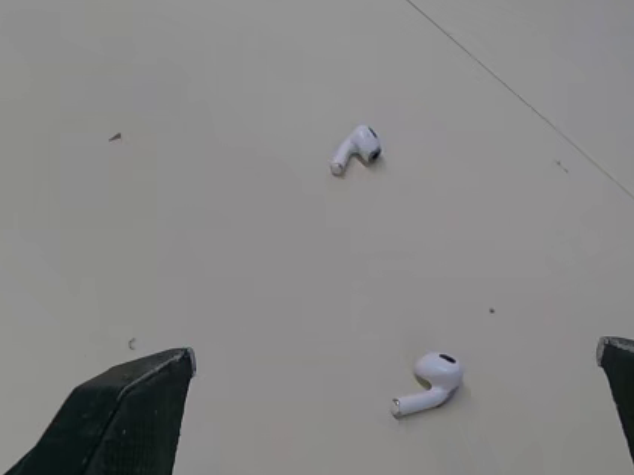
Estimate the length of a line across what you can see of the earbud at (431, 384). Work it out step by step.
True size: about 2.4 cm
Edge pixels: (413, 414), (449, 356)
Size in the image = sqrt((449 - 413)^2 + (414 - 356)^2) = 68 px
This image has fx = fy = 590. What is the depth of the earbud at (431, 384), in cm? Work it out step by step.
Depth = focal length * true size / size in the image = 590 * 2.4 / 68 = 20.8 cm
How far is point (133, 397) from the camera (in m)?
0.077
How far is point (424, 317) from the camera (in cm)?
23.7
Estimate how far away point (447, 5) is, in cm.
39.8
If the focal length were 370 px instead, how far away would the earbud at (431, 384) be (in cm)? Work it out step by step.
Depth = focal length * true size / size in the image = 370 * 2.4 / 68 = 13.1 cm
